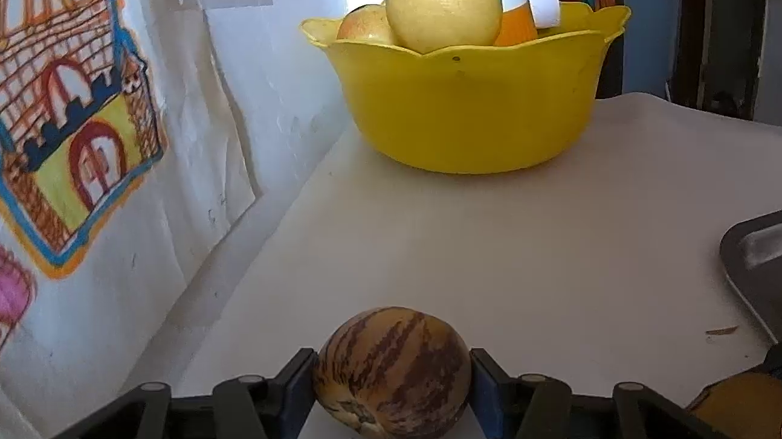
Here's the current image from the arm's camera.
In a camera frame with z pointing forward, is the z-offset from the pale apple-like fruit at pixel (363, 26) to the brown-striped round fruit at pixel (393, 389) negative or positive?
negative
Would an on-camera flash light the pale apple-like fruit at pixel (363, 26) more strongly than the brown-striped round fruit at pixel (393, 389)?
no
Suppose the lens faces north horizontally: is the metal tray at pixel (774, 238) more to the west or east of the image centre?
east
